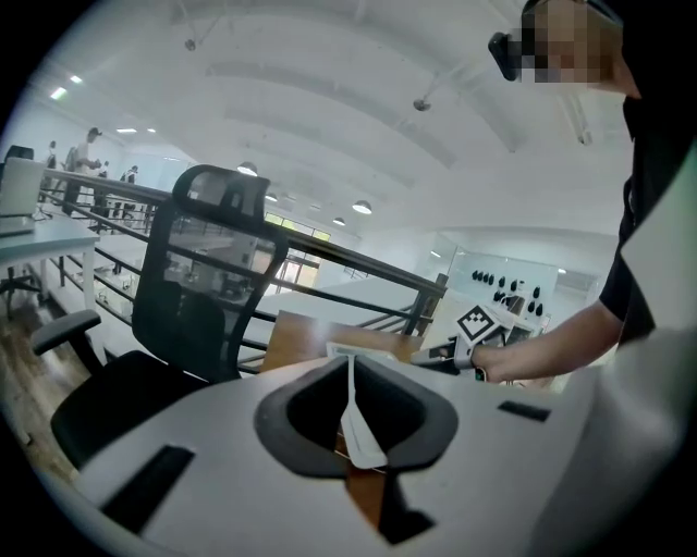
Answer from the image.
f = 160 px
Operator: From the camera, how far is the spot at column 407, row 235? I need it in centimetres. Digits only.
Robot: 407.3
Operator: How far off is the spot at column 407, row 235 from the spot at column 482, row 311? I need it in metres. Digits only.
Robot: 4.206
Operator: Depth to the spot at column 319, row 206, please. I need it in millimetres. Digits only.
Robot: 6126
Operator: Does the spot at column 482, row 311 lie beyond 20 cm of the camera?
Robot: Yep.
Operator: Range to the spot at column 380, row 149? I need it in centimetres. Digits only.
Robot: 305.5
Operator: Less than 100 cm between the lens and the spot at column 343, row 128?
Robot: Nope.
